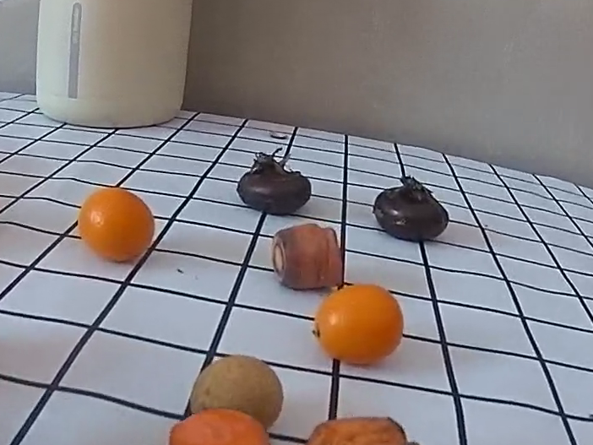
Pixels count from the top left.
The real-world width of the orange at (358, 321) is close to 1.3 inches.
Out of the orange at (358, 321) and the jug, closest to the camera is the orange.
